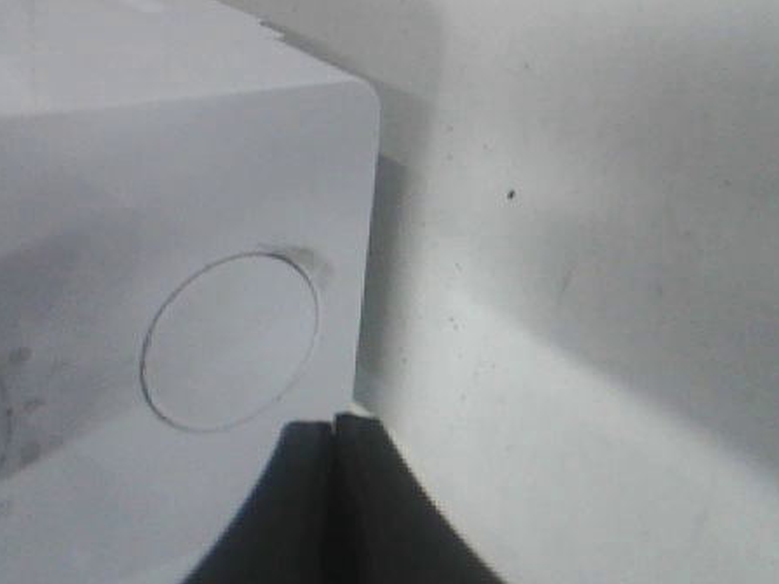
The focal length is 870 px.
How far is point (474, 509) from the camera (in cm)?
17.9
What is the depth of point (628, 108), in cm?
13.0
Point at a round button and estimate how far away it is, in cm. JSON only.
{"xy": [229, 344], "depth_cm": 15.1}
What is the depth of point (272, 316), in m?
0.154
